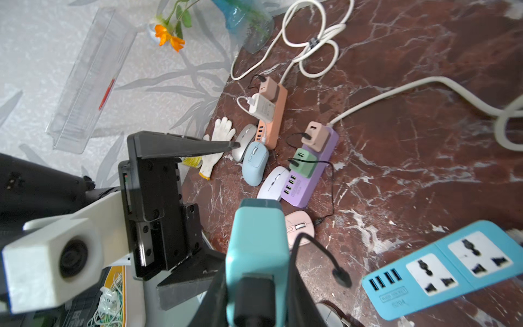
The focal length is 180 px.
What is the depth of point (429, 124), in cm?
27.9
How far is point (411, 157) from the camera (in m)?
0.28
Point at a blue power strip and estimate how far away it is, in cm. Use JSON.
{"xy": [467, 271], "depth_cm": 20.1}
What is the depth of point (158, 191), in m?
0.17
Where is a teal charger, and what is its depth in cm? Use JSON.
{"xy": [258, 257], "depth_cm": 7.0}
